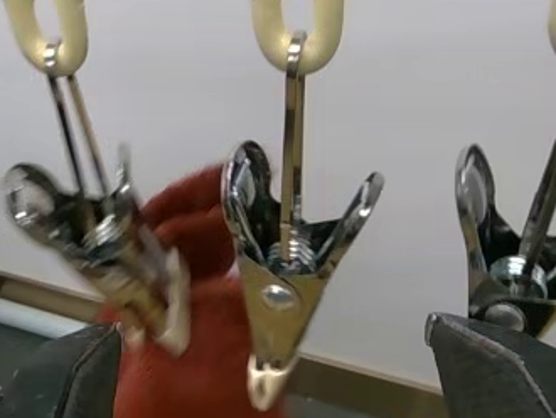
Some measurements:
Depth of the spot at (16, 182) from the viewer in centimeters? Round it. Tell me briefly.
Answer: Close to 17 cm.
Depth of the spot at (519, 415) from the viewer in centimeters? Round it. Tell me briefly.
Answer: Close to 8 cm.
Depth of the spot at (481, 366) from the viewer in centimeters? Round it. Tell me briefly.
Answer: Close to 9 cm.
